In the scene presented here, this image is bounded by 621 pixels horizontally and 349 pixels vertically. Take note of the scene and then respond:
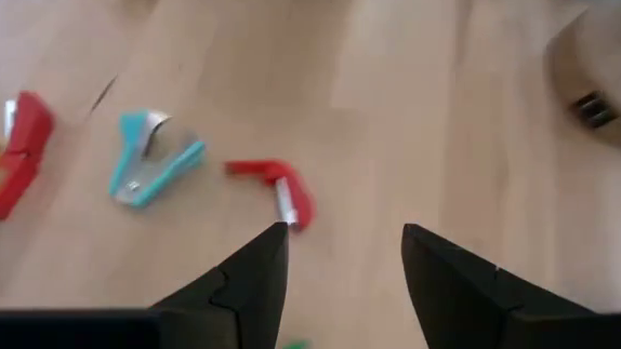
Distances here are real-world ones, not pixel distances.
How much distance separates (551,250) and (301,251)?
185mm

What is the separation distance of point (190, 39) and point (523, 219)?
277 mm

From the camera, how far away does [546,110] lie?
30.0 cm

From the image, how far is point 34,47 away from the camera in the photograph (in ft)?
0.759

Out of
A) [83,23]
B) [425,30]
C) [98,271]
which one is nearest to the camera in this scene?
[98,271]

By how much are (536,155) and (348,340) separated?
0.693 ft

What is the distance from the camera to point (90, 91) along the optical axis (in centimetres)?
22.8

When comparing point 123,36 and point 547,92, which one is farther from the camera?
point 547,92

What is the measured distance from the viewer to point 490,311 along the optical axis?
0.201ft

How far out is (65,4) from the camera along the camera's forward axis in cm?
24.7

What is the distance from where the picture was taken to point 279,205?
223mm

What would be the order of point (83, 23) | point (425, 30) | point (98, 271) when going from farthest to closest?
point (425, 30) > point (83, 23) > point (98, 271)

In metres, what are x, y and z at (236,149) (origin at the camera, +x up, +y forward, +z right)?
(0.016, 0.232, -0.049)

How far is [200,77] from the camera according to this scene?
0.247m

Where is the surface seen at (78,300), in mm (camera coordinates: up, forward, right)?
(-67, 184, -122)

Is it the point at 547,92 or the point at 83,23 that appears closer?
the point at 83,23

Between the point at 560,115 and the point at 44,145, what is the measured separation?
389 millimetres

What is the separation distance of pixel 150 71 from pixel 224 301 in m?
0.224

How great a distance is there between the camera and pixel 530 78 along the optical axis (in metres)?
0.311

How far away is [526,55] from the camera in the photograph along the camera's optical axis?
32.0cm

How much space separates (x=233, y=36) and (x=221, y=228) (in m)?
0.146

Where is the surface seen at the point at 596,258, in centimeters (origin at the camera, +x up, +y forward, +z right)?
(-6.3, 25.4, 21.4)
